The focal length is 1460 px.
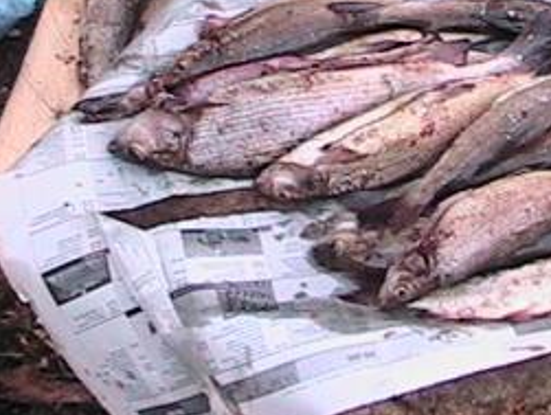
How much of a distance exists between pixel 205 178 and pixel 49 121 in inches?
18.0

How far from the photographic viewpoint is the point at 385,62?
228cm

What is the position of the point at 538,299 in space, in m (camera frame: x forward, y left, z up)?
(1.94, -0.35, -0.12)

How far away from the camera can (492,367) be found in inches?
72.9

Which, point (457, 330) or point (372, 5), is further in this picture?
point (372, 5)

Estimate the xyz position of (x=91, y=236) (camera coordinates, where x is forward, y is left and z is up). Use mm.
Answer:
(2079, 260, -40)

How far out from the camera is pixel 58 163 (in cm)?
217

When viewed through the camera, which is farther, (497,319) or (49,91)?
(49,91)

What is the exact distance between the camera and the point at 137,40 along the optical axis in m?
2.39

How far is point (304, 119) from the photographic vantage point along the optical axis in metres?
2.21

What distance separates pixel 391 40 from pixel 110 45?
0.56m

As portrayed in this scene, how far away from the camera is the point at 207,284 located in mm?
2007

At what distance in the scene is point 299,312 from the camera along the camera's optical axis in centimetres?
197

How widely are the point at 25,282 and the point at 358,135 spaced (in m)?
0.53

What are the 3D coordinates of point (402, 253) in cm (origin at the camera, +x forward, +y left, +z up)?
(199, -17, -6)

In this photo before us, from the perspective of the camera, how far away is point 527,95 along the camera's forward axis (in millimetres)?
2174

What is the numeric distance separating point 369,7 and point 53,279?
70 centimetres

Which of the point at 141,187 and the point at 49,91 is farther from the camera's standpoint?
the point at 49,91

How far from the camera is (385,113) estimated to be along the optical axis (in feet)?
7.23

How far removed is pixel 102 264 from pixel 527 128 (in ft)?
2.13

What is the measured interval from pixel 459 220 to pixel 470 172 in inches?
5.1
